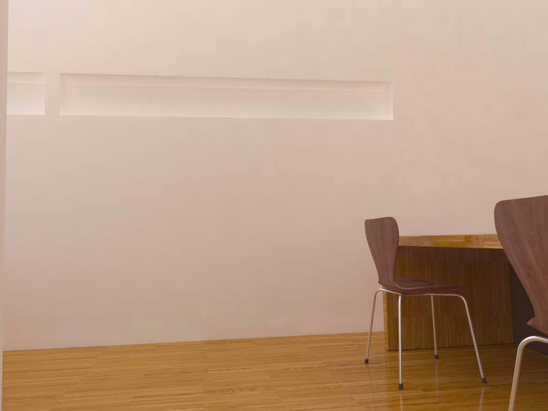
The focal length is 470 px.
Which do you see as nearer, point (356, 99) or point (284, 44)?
point (284, 44)

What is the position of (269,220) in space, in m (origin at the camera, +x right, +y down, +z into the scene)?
(-0.03, 0.10, 3.00)

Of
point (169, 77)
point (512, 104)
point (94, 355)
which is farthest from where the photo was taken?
point (512, 104)

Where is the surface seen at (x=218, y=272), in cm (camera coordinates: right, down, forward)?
(-34, 41, 293)

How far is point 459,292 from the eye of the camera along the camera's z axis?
2060mm

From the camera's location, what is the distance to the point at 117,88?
124 inches

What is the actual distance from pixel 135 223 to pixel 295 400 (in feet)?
5.11

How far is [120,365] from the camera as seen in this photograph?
7.73 feet

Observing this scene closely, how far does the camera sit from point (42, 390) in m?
1.97

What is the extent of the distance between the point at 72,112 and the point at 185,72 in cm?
80

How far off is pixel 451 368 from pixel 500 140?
179cm

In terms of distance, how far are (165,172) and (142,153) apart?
0.18m

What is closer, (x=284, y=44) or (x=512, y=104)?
(x=284, y=44)

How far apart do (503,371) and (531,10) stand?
8.53ft

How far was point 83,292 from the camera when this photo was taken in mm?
2810

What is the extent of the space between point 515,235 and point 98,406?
1.54 m

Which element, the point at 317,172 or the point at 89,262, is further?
the point at 317,172

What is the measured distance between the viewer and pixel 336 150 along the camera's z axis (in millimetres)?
3094

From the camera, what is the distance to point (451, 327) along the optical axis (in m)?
2.58

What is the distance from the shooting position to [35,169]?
282cm

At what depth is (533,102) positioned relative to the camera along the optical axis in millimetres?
3322

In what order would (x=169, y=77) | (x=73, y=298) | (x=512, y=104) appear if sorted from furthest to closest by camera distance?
1. (x=512, y=104)
2. (x=169, y=77)
3. (x=73, y=298)

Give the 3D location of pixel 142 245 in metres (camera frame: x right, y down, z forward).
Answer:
(-0.80, 0.25, 2.88)
